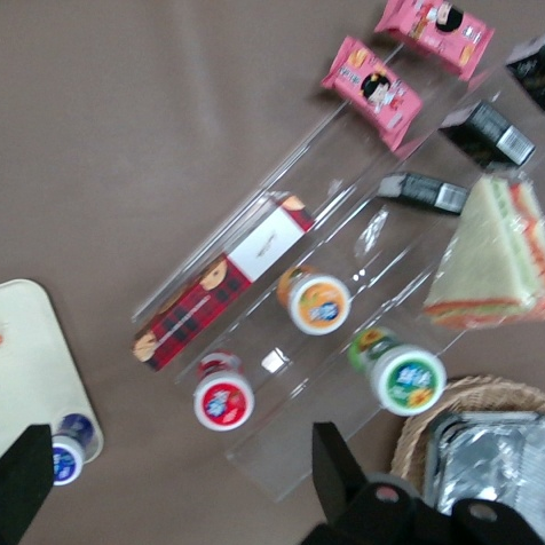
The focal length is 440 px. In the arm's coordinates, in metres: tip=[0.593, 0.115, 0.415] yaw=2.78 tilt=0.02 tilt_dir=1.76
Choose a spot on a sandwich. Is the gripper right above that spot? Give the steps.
Sandwich: at (498, 275)
Spot straight below the gripper: (203, 283)
Error right in the image ≈ 0.235 m
Error up in the image ≈ 0.020 m
Image right, in the arm's axes = (cos(yaw), sin(yaw)) = (cos(2.78), sin(2.78)) = (-0.935, 0.354)
Image up, in the arm's axes = (-sin(yaw), cos(yaw)) = (-0.354, -0.935)
Move = error right × image right + error up × image up = 0.235 × (-0.935, 0.354) + 0.020 × (-0.354, -0.935) = (-0.227, 0.064) m
Goal = tip + move = (0.593, 0.115) + (-0.227, 0.064) = (0.366, 0.179) m
Distance to move = √((-0.227)² + 0.064²) = 0.236 m
Lined up (within 0.02 m)? 0.236 ≥ 0.02, so no
